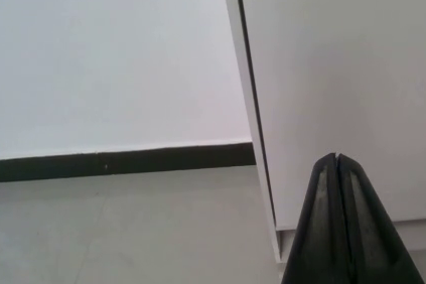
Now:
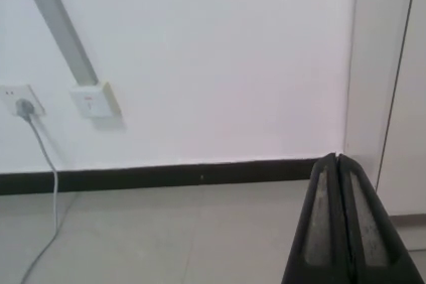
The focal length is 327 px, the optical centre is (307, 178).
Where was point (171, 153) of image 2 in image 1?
[61, 141]
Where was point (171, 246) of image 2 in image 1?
[63, 250]
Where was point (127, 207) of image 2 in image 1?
[20, 202]
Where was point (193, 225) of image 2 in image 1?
[92, 224]
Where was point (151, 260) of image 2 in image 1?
[37, 267]
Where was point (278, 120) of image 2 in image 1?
[179, 102]
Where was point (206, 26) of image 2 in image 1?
out of view
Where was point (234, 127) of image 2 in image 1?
[126, 111]
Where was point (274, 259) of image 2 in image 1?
[176, 266]
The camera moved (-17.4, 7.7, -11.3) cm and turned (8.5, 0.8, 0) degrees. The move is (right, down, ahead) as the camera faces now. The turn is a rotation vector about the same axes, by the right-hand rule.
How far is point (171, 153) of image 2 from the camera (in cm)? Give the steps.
Match in image 1: (61, 141)
Lens distortion: small
With the camera's turn undone = (61, 141) rotated by (-8.5, -0.8, 0) degrees = (55, 190)
Parallax in x = 55 - 171 = -116 px
Pixels from centre = 55 - 307 = -252 px
Depth = (focal length * move right - pixels from centre * move ahead) / parallax = (327 * (-17.4) - (-252) * (-11.3)) / (-116) = (-5689.8 - 2847.6) / (-116) = -8537.4 / (-116) = 73.6 cm
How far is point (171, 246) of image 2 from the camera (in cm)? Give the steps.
Match in image 1: (63, 250)
Lens distortion: small
With the camera's turn undone = (63, 250) rotated by (-8.5, -0.8, 0) degrees = (44, 304)
Parallax in x = 44 - 171 = -127 px
Pixels from centre = 44 - 307 = -263 px
Depth = (focal length * move right - pixels from centre * move ahead) / parallax = (327 * (-17.4) - (-263) * (-11.3)) / (-127) = (-5689.8 - 2971.9) / (-127) = -8661.7 / (-127) = 68.2 cm
